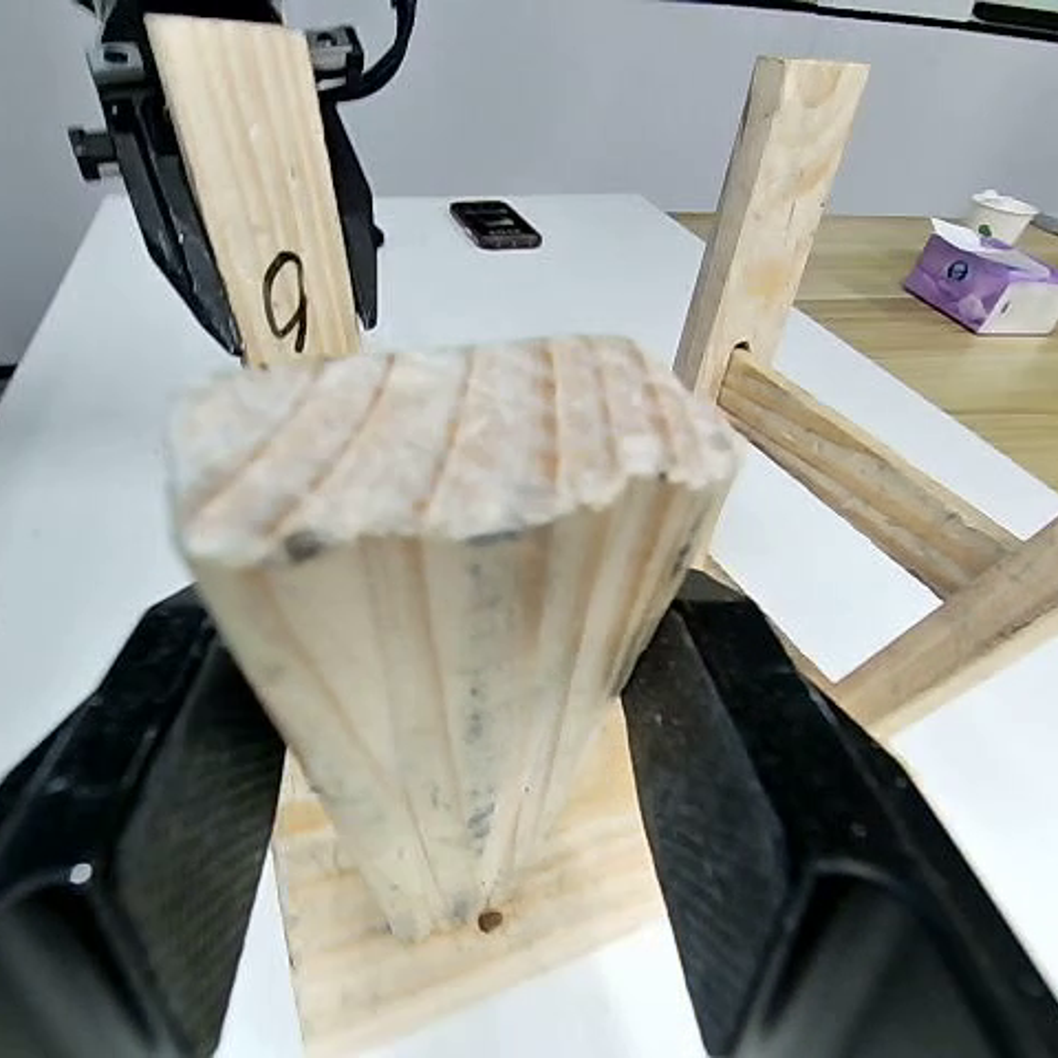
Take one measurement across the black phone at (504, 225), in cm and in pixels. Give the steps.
Actual span ≈ 8.3 cm
Endpoints: (459, 225), (532, 225)
Span in pixels = 532 - 459 = 73 px
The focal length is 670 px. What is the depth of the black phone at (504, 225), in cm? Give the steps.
Distance from the camera = focal length × actual span / span in pixels = 670 × 8.3 / 73 = 76.2 cm
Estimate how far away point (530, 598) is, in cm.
6.3
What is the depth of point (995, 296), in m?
0.624
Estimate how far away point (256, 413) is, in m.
0.066
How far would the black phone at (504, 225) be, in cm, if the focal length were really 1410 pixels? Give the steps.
Distance from the camera = focal length × actual span / span in pixels = 1410 × 8.3 / 73 = 160.3 cm
